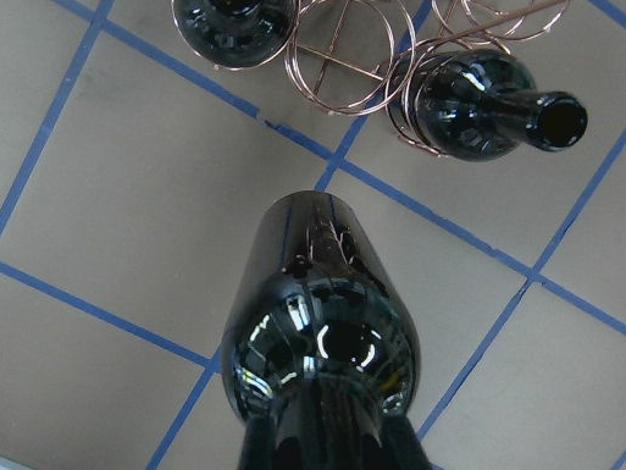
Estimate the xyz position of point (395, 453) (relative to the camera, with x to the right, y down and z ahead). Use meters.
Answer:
(0.020, 0.052, 0.135)

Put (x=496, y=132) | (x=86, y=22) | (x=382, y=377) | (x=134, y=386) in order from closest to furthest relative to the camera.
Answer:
(x=382, y=377), (x=496, y=132), (x=86, y=22), (x=134, y=386)

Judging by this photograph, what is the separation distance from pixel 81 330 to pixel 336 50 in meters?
0.356

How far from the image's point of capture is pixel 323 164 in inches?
20.69

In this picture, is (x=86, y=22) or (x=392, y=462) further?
(x=86, y=22)

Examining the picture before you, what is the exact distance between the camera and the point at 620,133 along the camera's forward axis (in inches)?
21.84

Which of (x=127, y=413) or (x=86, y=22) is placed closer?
(x=86, y=22)

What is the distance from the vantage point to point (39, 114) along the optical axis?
0.482m

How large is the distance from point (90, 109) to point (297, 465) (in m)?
0.435

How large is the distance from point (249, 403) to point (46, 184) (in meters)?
0.394

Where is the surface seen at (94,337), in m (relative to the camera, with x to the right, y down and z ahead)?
(-0.214, 0.100, 0.542)

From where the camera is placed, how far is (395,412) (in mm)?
190

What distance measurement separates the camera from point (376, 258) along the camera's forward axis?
0.248 metres

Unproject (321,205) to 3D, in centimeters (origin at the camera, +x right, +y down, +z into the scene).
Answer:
(0.4, -1.6, 30.2)

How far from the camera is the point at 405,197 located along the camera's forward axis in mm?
544

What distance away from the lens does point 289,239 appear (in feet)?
0.819

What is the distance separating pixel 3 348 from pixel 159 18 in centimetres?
34.4

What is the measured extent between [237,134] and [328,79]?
9.5 centimetres

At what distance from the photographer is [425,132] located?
39.8 cm

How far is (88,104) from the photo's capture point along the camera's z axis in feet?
1.590

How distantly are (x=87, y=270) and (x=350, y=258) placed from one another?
376 mm

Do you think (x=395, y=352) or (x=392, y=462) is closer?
(x=392, y=462)

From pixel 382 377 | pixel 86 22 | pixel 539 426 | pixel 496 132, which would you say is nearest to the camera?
pixel 382 377
